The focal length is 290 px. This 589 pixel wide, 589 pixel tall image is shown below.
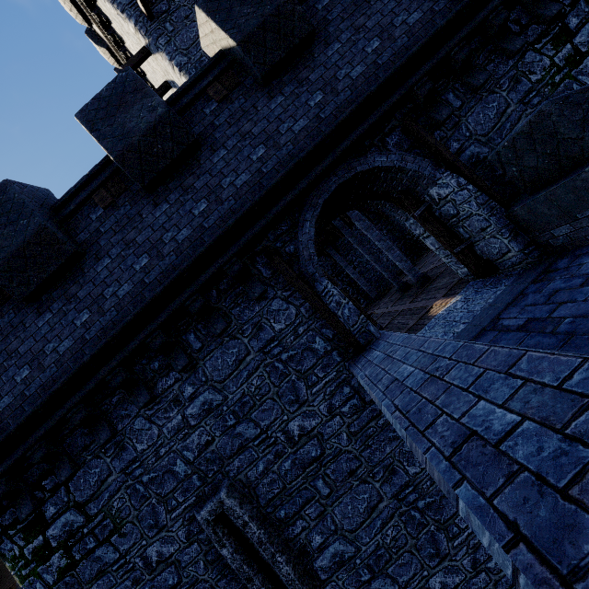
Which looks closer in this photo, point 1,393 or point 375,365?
point 375,365

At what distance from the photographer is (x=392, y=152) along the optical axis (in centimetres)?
580

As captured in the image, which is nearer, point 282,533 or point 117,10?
point 282,533

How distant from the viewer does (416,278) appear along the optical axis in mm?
12164

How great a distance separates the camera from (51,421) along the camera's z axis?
5410 millimetres

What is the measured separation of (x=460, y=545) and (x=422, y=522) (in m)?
0.72

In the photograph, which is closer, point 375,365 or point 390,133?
point 375,365

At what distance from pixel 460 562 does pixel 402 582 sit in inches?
41.8

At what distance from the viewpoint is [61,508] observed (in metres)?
5.66

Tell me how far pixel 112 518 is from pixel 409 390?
20.8ft

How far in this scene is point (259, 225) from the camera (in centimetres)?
549

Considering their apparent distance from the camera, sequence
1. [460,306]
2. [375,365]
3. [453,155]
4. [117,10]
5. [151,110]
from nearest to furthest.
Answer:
[375,365] → [151,110] → [453,155] → [460,306] → [117,10]

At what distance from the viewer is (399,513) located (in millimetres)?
5258

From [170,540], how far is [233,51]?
921cm

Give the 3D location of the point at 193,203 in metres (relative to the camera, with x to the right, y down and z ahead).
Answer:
(-1.90, -1.71, 5.55)

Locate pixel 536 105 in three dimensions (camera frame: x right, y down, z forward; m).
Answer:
(4.75, -3.72, 5.79)

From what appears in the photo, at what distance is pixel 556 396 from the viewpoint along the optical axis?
4.48 feet

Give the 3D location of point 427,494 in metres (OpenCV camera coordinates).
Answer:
(2.37, 3.57, 5.26)

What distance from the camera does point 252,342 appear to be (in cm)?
571

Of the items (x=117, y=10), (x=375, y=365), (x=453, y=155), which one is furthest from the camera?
(x=117, y=10)

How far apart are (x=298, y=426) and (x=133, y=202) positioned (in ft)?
17.3

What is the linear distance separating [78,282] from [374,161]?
6134mm

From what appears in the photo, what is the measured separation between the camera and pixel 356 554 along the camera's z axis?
17.2ft
